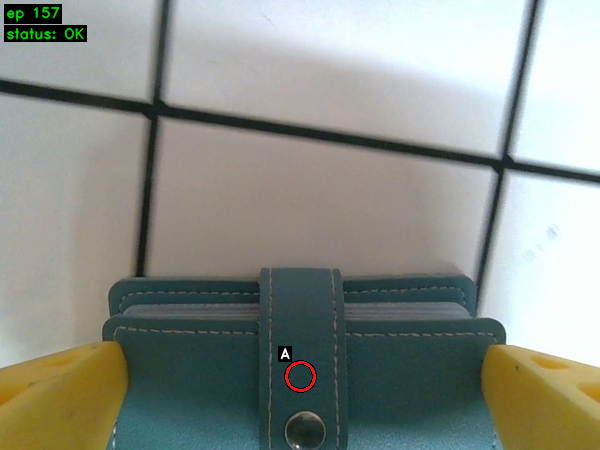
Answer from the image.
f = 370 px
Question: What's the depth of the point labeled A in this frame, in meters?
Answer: Approx. 0.079 m.

